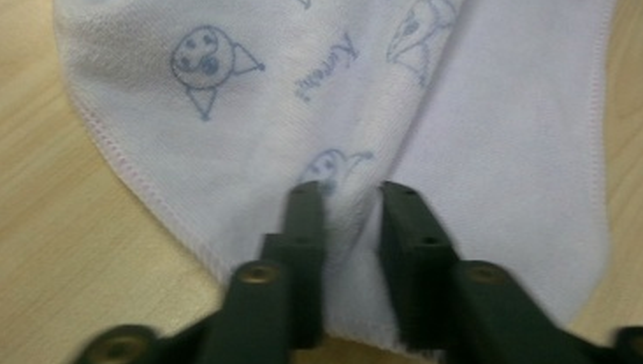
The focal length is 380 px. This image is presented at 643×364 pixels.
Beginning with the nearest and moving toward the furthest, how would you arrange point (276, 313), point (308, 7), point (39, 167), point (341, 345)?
point (276, 313) < point (341, 345) < point (39, 167) < point (308, 7)

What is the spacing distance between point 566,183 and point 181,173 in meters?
0.112

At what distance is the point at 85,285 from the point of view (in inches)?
4.06

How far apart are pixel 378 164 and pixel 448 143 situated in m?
0.028

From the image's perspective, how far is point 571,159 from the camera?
0.121 m

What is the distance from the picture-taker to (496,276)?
6.6 cm

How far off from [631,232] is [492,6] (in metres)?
0.099

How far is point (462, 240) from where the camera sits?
0.102m

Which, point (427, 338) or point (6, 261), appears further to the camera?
point (6, 261)

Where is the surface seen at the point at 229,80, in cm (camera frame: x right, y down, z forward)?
(-2.8, -3.1, 11.7)

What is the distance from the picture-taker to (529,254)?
0.337 feet

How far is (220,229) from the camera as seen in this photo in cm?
9.5

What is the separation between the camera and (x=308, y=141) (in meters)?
0.110

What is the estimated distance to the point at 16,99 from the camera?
0.124 m

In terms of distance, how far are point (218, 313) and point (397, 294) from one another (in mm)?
38

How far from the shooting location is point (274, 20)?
13.3 centimetres

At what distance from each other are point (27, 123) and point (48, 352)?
0.072 metres

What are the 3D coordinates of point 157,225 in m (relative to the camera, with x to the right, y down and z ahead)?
(-0.046, 0.012, 0.105)

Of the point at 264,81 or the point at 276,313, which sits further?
the point at 264,81

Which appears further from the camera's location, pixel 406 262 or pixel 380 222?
pixel 380 222

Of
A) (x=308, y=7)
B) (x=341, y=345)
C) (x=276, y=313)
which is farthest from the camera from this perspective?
(x=308, y=7)

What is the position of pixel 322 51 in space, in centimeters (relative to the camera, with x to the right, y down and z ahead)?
(0.0, -4.3, 12.8)

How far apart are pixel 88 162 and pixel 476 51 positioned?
0.454 ft
